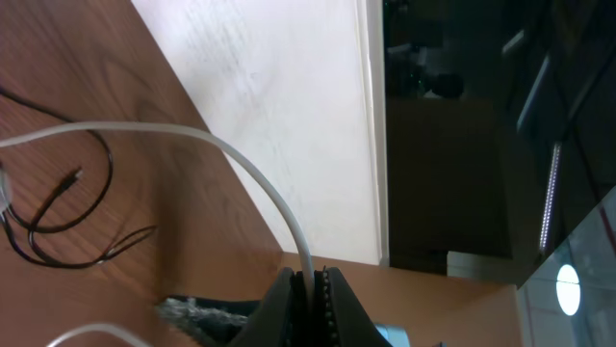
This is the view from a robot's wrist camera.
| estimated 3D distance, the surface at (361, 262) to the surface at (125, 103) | 0.87 m |
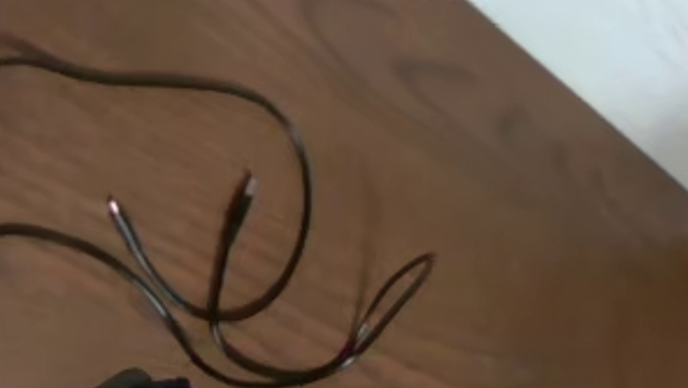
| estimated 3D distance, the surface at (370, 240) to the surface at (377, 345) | 0.08 m |
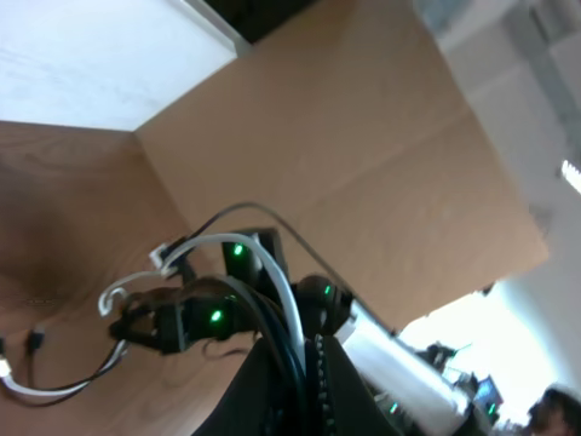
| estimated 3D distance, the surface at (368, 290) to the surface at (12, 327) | 0.78 m |
